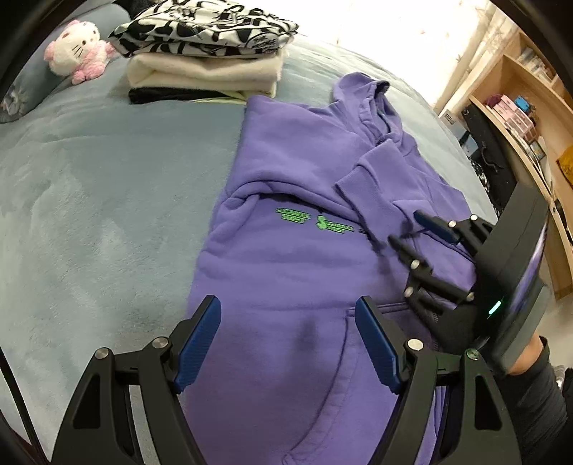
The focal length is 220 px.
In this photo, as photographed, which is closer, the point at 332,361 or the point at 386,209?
the point at 332,361

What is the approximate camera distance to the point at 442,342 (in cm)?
12.1

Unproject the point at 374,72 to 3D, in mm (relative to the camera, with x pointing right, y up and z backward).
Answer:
(357, 700, -651)

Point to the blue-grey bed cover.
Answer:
(90, 197)

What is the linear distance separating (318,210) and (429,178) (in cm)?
29.4

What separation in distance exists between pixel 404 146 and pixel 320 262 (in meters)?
0.34

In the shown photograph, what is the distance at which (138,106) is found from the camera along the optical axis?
22.1cm

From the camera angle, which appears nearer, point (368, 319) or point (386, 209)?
point (368, 319)

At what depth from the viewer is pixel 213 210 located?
0.18 m

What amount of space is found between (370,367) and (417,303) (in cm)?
6.6

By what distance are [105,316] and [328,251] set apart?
0.621 ft

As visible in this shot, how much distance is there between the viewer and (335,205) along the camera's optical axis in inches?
8.48

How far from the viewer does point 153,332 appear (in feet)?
0.40

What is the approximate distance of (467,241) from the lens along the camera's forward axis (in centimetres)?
15.0

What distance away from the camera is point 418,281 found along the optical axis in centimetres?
16.8

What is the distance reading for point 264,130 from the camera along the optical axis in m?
0.24

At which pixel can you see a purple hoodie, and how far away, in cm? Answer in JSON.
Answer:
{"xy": [287, 258], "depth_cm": 17.4}

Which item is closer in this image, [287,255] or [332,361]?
[332,361]

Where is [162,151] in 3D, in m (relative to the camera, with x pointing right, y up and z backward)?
(-0.133, 0.097, -0.193)
